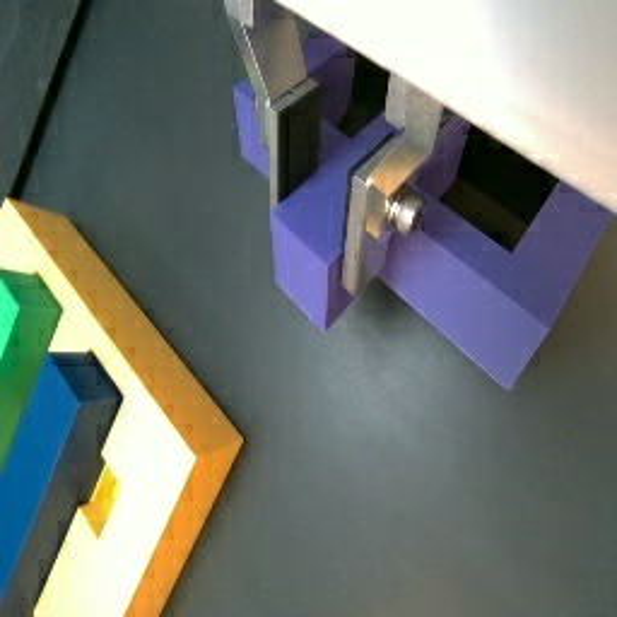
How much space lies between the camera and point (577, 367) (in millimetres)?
189

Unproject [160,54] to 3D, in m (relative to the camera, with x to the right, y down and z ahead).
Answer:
(-0.117, -0.160, 0.310)

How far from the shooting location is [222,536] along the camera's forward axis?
0.262m

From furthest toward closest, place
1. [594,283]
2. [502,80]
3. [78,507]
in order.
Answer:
[78,507] → [594,283] → [502,80]

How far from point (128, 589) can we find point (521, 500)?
0.741 feet

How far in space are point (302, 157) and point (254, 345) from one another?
128mm

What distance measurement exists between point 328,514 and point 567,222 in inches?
6.81

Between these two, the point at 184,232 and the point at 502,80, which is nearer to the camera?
the point at 502,80

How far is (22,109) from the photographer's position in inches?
13.67

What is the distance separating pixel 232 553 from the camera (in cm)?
25.8

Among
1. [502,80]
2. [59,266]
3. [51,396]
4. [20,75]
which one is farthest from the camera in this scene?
[20,75]

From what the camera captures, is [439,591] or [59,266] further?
[59,266]

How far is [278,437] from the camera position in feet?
0.821

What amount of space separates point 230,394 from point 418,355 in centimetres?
12.9

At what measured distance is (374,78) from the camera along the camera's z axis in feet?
0.727

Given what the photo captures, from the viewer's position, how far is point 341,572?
0.229 metres

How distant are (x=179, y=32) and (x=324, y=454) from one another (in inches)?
10.67

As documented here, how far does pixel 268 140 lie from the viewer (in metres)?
0.145

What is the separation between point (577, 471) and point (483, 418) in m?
0.046

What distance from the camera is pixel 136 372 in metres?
0.232

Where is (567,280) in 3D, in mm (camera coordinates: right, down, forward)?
(98, -8, 137)

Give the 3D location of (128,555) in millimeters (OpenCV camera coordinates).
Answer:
(-104, 110, 225)
